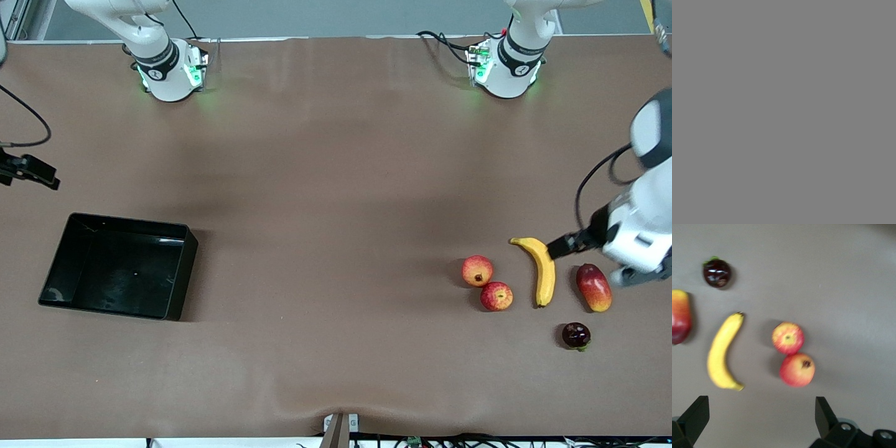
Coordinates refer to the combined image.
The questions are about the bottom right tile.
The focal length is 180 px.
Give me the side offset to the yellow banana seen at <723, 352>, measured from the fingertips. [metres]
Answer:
About 0.105 m to the left, I think.
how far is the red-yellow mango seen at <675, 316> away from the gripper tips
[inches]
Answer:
Roughly 12.2 in.
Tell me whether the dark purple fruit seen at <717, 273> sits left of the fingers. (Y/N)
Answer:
Y
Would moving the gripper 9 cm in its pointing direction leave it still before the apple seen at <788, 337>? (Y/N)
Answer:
Y
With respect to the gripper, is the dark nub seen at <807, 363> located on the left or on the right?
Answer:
Right, I think.
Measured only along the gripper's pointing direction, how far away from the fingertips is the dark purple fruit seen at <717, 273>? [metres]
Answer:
About 0.224 m.
